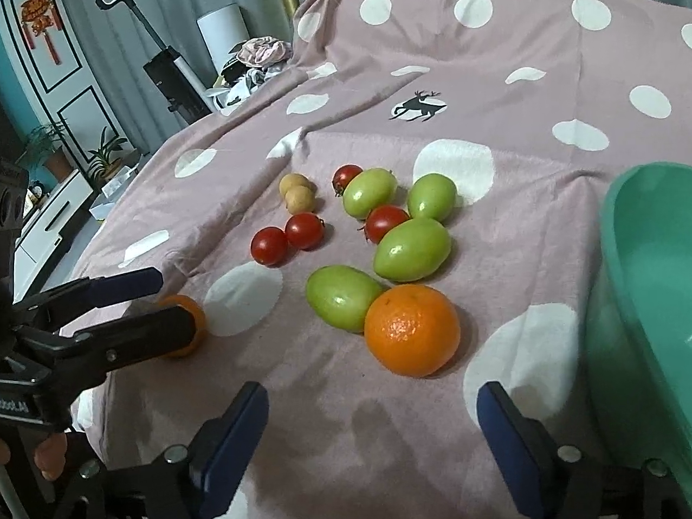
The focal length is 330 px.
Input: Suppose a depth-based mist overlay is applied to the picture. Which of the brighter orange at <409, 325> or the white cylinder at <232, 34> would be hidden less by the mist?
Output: the brighter orange
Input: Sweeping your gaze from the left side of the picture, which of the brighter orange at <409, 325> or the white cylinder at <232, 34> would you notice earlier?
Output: the white cylinder
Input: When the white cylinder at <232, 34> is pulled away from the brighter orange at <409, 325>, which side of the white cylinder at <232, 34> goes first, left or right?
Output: left
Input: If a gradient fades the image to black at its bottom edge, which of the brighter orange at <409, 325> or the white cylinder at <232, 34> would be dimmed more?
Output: the brighter orange
